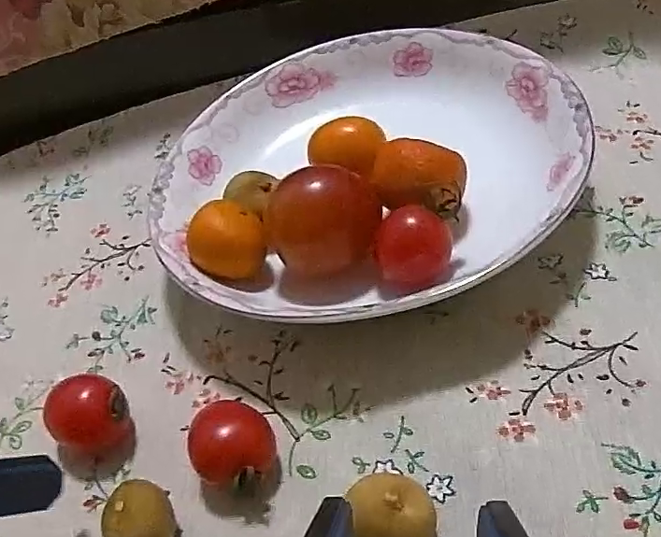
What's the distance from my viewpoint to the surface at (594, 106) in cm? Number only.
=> 31.1
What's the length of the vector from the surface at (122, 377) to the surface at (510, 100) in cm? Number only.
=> 20.3
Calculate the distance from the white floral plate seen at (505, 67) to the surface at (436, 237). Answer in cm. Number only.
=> 11.3
